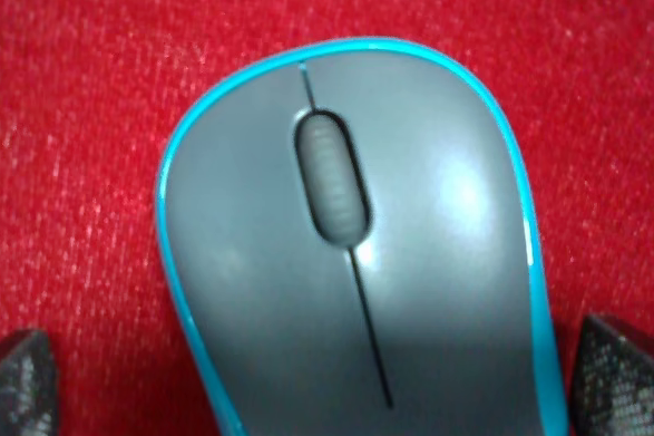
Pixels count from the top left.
Question: what move, relative to the hand itself, reaches the mouse
Measure in centimetres.
Answer: 0.3 to the right, 3.0 up and 0.8 back

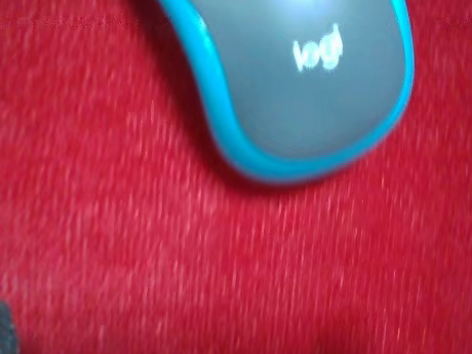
Question: what move, relative to the hand itself, reaches the mouse
Measure in centimetres.
Answer: 0.8 to the right, 5.4 up and 3.7 forward

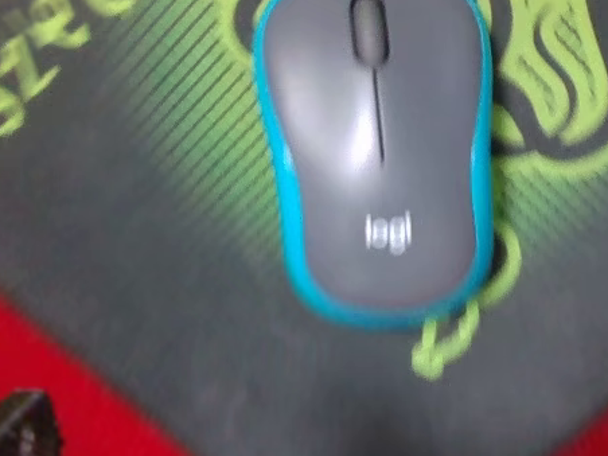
Question: what move, relative to the hand itself, reaches the mouse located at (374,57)
Measure in centimetres.
Answer: 0.4 to the right, 4.0 up and 9.6 forward

